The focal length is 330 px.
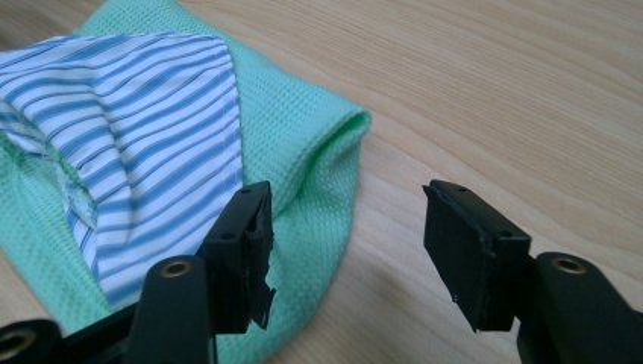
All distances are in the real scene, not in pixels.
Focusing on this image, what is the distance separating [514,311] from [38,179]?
0.595 ft

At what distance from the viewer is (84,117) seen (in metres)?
0.133

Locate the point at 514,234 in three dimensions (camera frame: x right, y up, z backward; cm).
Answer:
(3.9, -1.1, -6.7)

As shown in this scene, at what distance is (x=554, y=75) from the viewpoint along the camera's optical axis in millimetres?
178

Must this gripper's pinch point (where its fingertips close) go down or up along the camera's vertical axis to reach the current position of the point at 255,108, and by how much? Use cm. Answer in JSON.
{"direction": "up", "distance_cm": 3.8}

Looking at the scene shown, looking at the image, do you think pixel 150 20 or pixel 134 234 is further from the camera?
pixel 150 20

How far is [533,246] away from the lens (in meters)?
0.130

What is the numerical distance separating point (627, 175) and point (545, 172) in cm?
3.5

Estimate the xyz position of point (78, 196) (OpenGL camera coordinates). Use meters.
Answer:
(-0.096, -0.006, -0.129)

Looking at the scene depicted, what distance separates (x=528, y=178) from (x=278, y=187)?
110 mm

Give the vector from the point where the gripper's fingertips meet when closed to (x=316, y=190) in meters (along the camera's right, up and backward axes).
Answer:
(-0.011, 0.003, -0.019)

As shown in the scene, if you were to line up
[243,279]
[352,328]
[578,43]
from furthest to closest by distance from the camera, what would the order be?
[578,43] → [352,328] → [243,279]

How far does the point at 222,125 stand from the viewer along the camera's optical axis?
5.65 inches

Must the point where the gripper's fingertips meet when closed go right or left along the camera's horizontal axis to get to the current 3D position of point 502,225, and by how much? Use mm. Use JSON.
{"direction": "right", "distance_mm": 30}

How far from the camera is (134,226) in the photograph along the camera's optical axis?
124mm

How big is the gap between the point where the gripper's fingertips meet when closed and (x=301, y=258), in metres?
0.028

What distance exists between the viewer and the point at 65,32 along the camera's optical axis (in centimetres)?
20.0

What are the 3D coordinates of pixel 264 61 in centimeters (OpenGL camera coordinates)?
(-2.8, 5.9, -16.2)

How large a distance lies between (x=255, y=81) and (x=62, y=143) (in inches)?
3.15

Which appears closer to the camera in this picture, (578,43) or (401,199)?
(401,199)

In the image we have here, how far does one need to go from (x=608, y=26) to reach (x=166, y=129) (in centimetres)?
25.7

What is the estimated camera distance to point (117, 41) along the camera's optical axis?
0.158 m

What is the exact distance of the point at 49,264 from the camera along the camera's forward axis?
12.6 centimetres

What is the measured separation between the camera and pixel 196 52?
0.159m

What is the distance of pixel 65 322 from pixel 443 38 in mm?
224

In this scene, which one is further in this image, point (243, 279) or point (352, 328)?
point (352, 328)

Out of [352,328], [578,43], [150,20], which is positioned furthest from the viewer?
[578,43]
